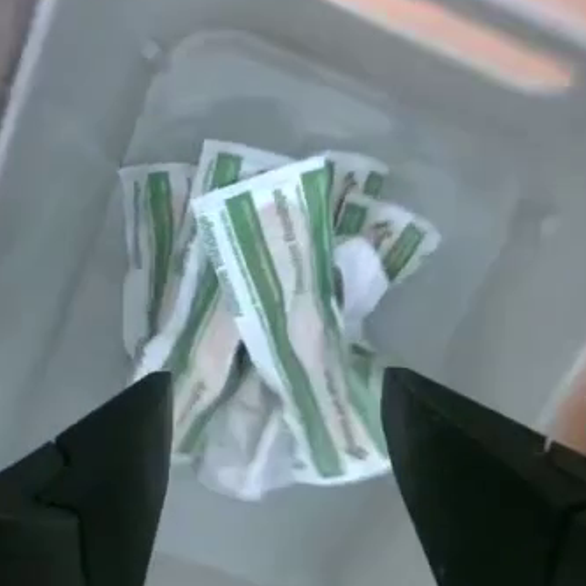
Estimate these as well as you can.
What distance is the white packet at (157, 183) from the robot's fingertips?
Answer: Right now, the white packet at (157, 183) is 0.089 m from the gripper tips.
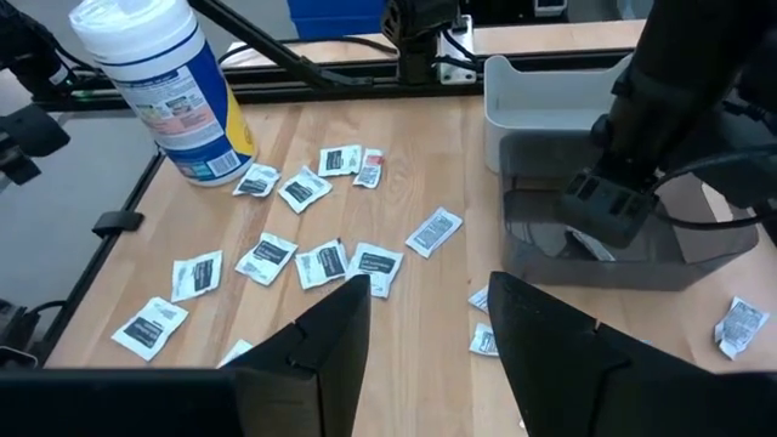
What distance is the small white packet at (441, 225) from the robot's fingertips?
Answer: Right now, the small white packet at (441, 225) is 0.333 m from the gripper tips.
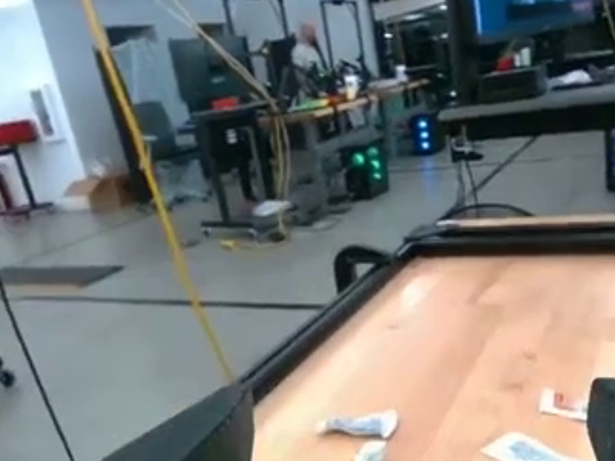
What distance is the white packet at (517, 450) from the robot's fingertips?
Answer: Right now, the white packet at (517, 450) is 0.307 m from the gripper tips.
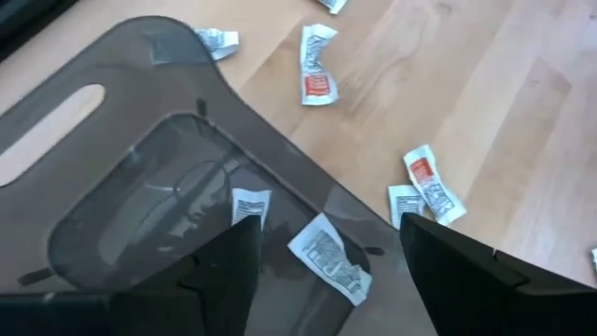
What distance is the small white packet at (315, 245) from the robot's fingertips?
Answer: Right now, the small white packet at (315, 245) is 0.093 m from the gripper tips.
